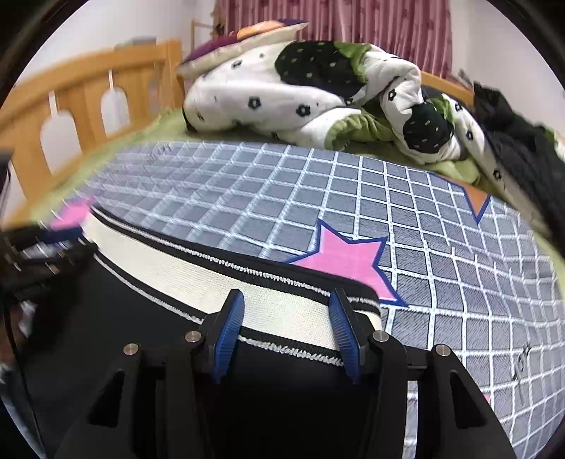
[INFO] depth offset point (243, 116) relative to point (200, 293) (metres): 0.246
[INFO] point (372, 149) ↔ point (232, 111) distance (metres): 0.299
[INFO] point (372, 149) camera distance (metres): 0.409
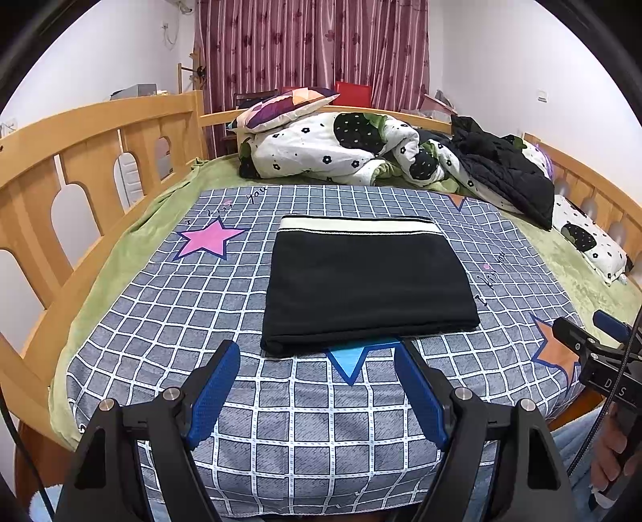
[INFO] depth offset point (131, 220) relative to point (422, 319) (metres): 0.231
[INFO] point (440, 206) ↔ point (276, 162) distance (metres): 0.535
[INFO] point (250, 430) camera distance (metres): 0.219
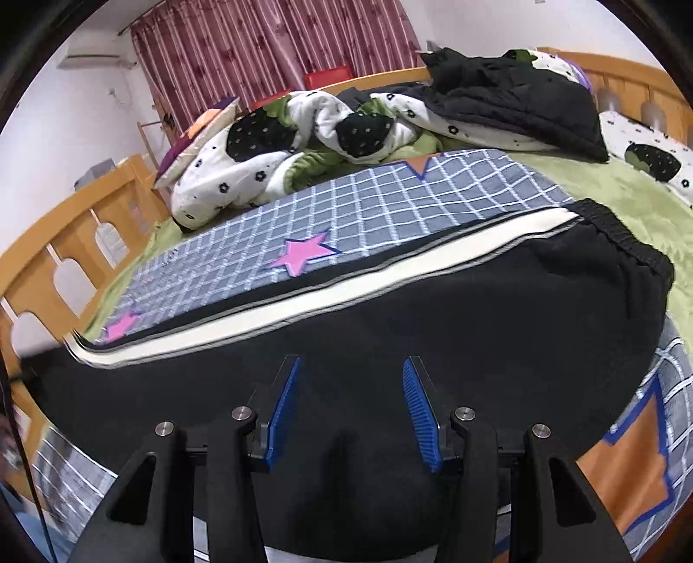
[INFO] point (524, 146) ↔ point (457, 386) distance (metres): 0.643
[INFO] point (457, 386) camera distance (metres): 0.172
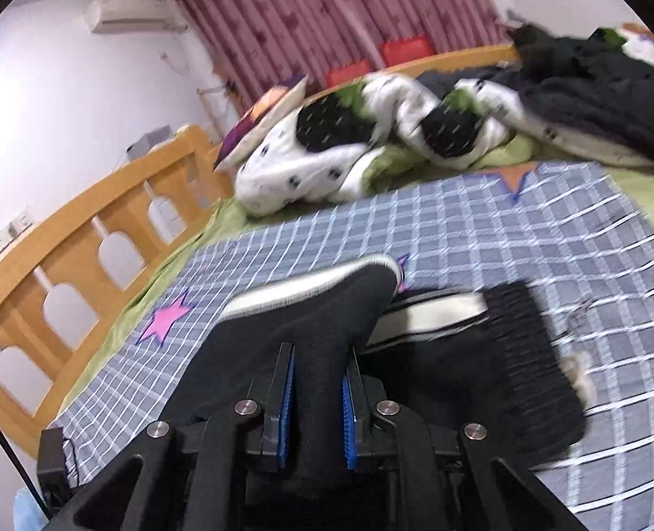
[INFO] point (259, 97) ↔ point (478, 181) distance (metres): 2.306
[INFO] point (223, 167) camera distance (metres): 0.724
